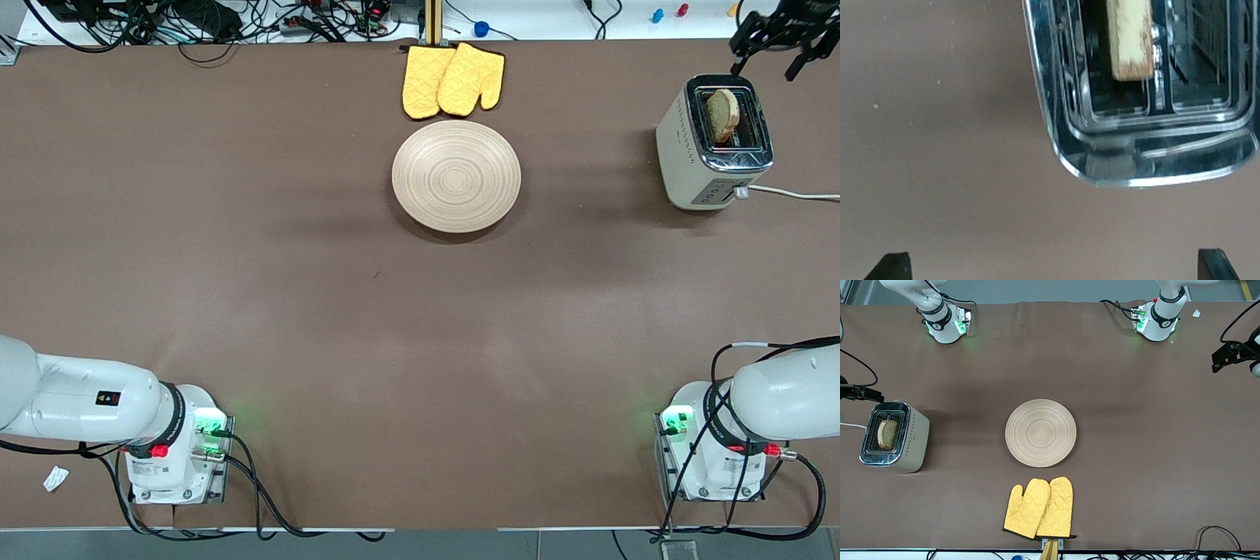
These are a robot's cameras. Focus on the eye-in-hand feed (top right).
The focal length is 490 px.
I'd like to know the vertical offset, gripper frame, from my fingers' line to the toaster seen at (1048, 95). The TCP, moving up or down in the tool frame to center on the toaster seen at (1048, 95), needs to go 1.3 inches up.
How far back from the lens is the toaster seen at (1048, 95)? From where the picture was taken, the toaster seen at (1048, 95) is about 12.3 inches away.
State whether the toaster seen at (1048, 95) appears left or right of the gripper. To center on the toaster seen at (1048, 95), the arm must translate left.
